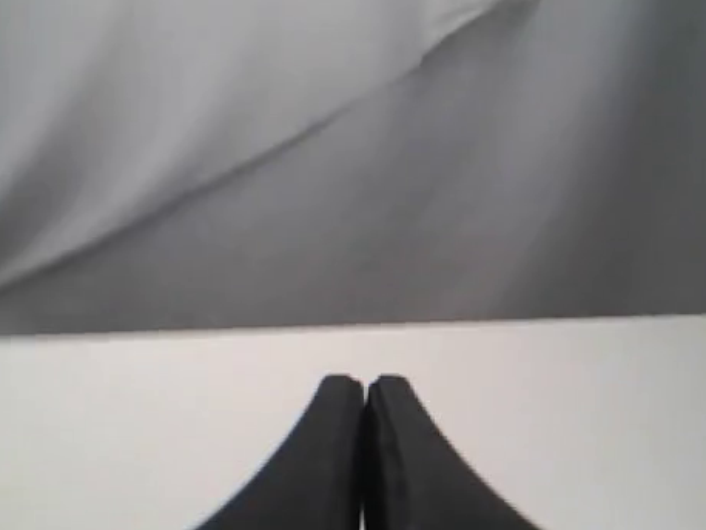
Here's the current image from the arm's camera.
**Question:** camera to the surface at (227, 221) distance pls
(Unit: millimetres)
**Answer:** 1156

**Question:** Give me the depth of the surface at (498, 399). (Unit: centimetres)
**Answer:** 60.7

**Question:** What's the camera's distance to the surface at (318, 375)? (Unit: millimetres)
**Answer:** 661

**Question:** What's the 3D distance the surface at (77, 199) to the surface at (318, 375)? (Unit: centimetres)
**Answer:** 57.9

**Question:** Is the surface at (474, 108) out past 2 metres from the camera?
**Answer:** no

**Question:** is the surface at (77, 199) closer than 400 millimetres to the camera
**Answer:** no

